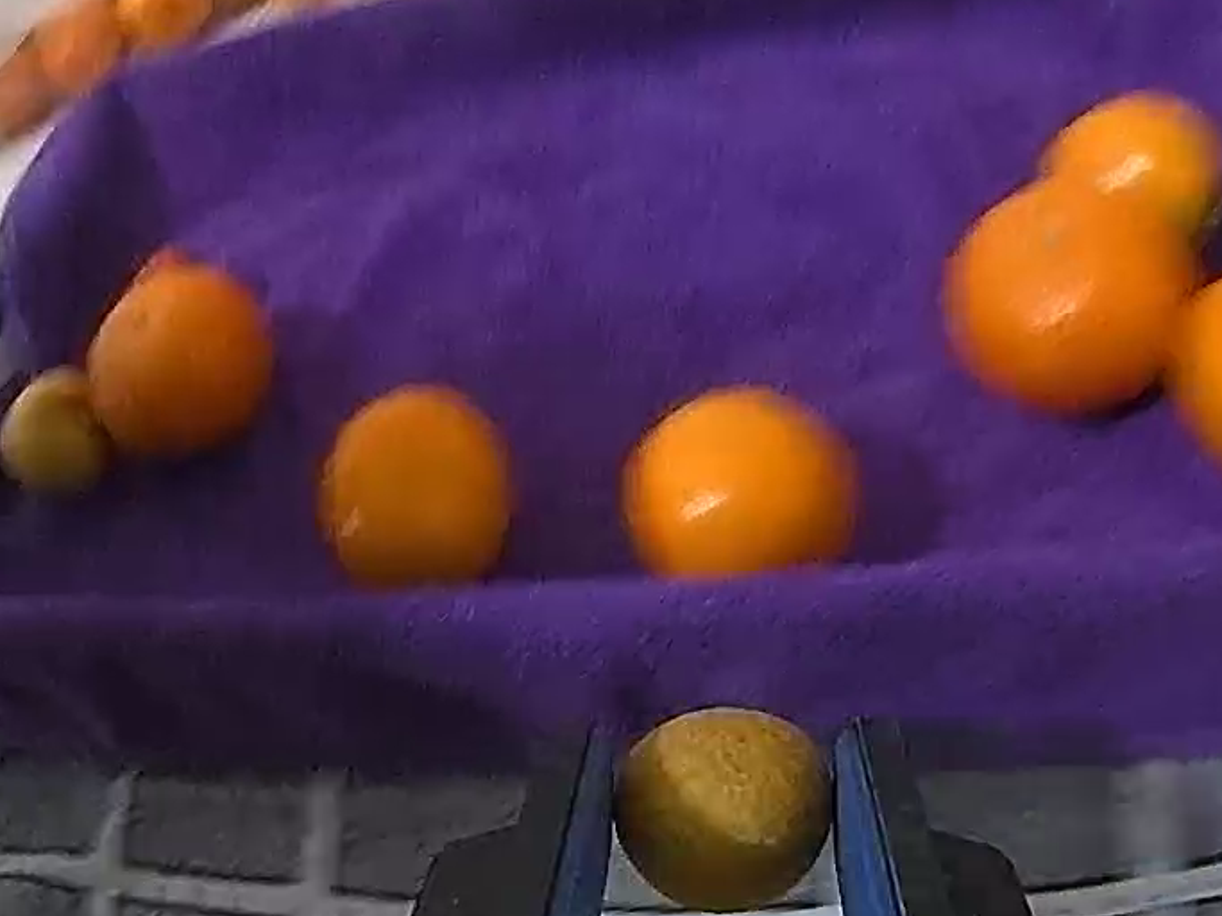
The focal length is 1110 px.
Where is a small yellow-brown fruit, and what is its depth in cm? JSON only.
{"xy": [725, 791], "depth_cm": 10.8}
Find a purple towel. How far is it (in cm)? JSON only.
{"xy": [587, 194], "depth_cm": 25.4}
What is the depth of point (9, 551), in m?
0.21
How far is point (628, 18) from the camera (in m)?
0.28
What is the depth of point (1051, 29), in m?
0.26
